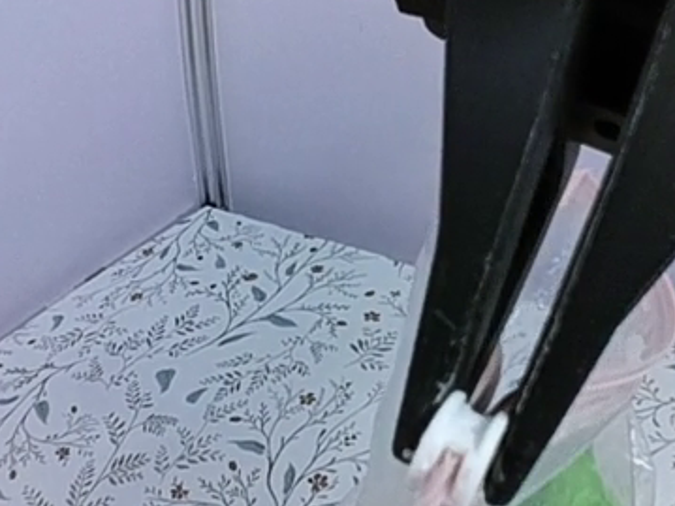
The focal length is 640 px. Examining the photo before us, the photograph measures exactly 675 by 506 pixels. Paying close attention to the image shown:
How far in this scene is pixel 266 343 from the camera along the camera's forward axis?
598 mm

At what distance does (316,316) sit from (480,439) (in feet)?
1.81

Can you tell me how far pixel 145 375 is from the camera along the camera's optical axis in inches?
22.20

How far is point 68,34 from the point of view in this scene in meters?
0.62

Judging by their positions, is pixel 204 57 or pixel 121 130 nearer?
pixel 121 130

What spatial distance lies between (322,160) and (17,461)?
1.590ft

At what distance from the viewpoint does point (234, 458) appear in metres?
0.48

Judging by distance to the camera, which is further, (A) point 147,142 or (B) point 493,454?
(A) point 147,142

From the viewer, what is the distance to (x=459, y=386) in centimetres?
8.6

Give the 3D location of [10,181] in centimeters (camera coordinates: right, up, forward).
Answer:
(-34.0, 7.4, 60.6)

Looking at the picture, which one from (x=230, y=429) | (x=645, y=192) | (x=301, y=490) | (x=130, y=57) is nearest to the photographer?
(x=645, y=192)

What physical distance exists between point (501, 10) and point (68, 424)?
532mm

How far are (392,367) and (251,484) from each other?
0.565 ft

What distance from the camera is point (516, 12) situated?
7.9 cm

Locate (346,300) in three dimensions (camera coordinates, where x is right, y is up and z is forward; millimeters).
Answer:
(10, -48, 655)

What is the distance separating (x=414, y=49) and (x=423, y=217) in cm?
19.5

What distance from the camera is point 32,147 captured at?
623 mm

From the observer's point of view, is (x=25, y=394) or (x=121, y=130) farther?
(x=121, y=130)

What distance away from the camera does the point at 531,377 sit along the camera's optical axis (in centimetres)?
8.0

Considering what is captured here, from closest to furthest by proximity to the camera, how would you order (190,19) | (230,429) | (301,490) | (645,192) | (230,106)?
1. (645,192)
2. (301,490)
3. (230,429)
4. (190,19)
5. (230,106)

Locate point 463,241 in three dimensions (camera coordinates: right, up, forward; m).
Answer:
(0.017, 0.002, 0.084)

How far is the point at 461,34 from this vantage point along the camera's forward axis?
83 millimetres
